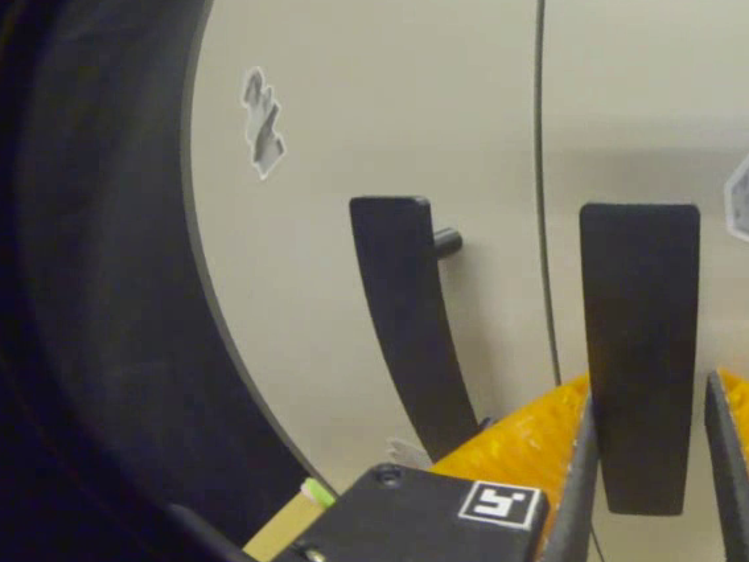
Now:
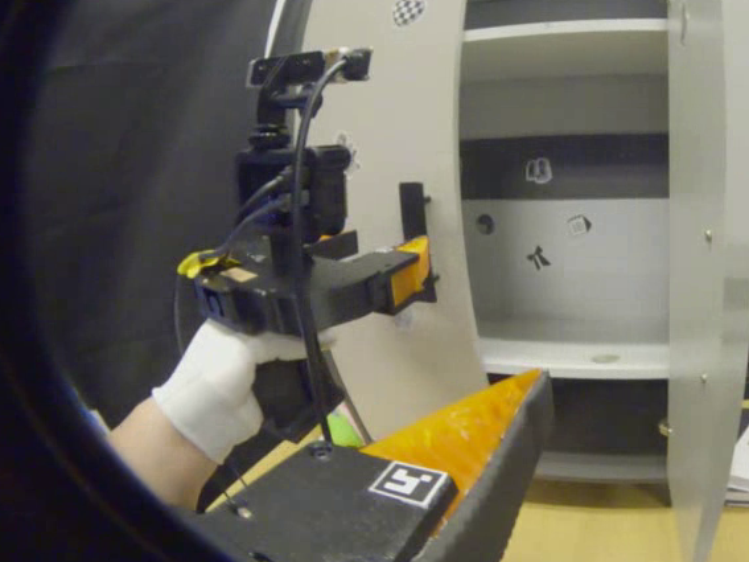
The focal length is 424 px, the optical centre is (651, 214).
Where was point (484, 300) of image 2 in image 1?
hidden
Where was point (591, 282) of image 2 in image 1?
hidden
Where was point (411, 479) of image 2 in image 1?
on the gripper
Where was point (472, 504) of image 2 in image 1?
on the gripper
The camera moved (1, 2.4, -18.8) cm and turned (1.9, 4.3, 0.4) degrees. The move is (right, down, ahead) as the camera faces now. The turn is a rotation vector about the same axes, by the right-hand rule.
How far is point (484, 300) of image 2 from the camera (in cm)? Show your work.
Same point in image 1: hidden, so can't triangulate
Depth: about 79.0 cm
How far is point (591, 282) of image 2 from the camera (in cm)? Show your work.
Same point in image 1: hidden, so can't triangulate
Depth: about 79.3 cm
